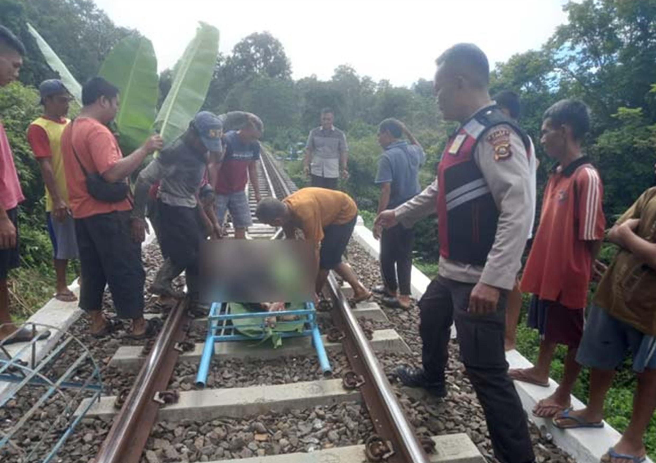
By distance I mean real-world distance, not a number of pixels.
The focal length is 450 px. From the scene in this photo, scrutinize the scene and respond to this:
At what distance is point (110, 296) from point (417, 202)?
3495 millimetres

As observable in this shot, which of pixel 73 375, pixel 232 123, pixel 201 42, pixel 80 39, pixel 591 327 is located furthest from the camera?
pixel 80 39

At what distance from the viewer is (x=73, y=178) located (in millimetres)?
3684

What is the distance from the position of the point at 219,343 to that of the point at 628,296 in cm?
294

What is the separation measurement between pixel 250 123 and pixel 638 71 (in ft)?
41.6

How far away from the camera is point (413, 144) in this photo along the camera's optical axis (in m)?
5.10

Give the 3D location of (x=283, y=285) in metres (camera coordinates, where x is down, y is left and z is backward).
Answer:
(0.46, 0.38, -3.84)

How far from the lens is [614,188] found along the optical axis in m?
11.1

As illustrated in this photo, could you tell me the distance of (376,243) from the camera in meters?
6.97

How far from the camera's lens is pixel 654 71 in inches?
501

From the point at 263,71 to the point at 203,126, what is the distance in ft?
206

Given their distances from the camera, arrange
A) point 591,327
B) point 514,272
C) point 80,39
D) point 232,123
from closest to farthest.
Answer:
point 514,272 → point 591,327 → point 232,123 → point 80,39

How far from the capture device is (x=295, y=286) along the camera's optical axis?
3.86 metres

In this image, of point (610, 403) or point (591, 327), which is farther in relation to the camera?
point (610, 403)

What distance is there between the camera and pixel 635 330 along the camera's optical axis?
2.43 meters

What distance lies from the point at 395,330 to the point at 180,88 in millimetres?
3150

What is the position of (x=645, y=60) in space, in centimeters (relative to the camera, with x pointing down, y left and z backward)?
(-492, -910, -1298)

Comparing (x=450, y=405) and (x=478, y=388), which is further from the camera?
(x=450, y=405)

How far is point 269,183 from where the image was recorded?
14.1 meters

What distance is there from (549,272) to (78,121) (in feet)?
12.0

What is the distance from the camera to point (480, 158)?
89.0 inches

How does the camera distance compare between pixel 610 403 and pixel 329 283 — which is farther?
pixel 329 283

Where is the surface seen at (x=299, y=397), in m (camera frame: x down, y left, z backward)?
(1.11, 0.19, -3.02)
